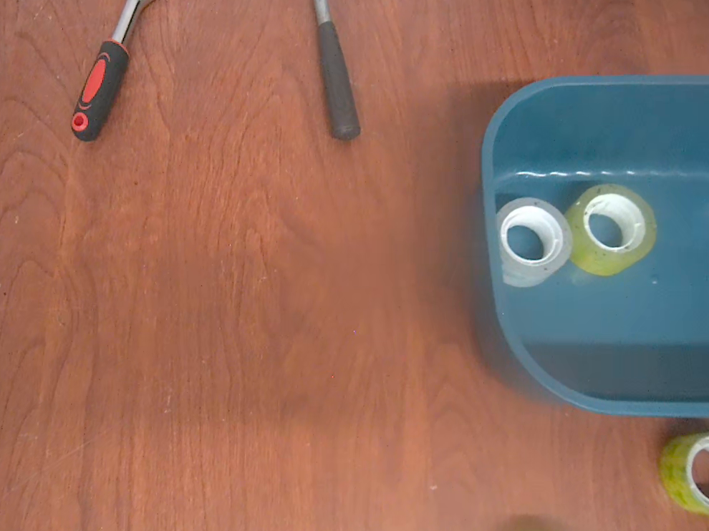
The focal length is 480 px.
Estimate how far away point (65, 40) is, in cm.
34.9
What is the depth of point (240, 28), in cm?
34.9
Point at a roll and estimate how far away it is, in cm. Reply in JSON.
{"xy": [605, 200], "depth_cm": 28.6}
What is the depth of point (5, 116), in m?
0.334
